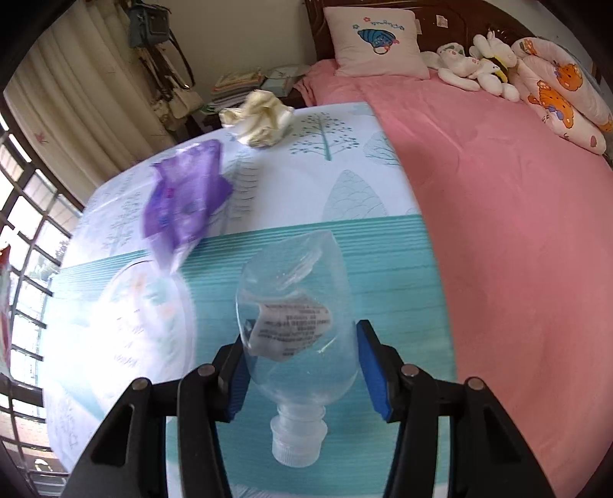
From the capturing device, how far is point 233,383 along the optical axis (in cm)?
7.3

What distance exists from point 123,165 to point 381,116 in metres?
0.790

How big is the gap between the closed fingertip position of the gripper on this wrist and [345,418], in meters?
0.072

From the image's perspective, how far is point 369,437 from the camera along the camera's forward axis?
12.1 centimetres

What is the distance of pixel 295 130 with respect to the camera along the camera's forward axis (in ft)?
0.935

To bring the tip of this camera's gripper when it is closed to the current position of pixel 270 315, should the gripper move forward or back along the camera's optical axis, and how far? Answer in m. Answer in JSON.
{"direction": "back", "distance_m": 0.036}

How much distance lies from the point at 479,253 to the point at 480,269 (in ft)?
0.088

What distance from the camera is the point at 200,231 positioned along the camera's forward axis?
19.8 cm

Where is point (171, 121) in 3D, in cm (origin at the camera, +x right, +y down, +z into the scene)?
(-55.3, -57.5, 70.6)

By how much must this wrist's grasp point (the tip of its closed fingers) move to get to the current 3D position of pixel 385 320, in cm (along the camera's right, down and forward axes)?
(5.4, 0.4, 2.8)

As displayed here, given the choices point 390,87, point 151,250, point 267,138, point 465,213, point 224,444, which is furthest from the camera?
point 390,87

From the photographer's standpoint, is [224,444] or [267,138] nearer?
[224,444]

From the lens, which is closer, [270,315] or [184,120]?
[270,315]

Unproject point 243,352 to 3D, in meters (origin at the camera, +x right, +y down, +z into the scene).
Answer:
(-0.027, 0.038, 0.092)

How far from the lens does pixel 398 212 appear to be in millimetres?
196

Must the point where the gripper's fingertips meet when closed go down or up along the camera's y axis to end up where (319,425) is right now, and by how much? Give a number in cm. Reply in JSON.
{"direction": "down", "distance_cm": 4.6}

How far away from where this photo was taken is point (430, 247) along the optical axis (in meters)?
0.175

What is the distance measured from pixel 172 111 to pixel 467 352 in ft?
3.678

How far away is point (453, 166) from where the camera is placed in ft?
1.226

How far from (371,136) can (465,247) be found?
8.39 inches

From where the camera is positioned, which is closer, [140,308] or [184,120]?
[140,308]

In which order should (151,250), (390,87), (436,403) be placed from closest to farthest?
1. (436,403)
2. (151,250)
3. (390,87)

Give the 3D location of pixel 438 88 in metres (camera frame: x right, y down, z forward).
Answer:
(0.453, -0.607, 0.552)

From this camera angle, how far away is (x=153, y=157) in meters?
0.357

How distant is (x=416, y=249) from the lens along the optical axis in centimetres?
17.7

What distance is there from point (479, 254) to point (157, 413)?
15.58 inches

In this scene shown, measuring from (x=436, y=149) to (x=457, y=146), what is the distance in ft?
0.223
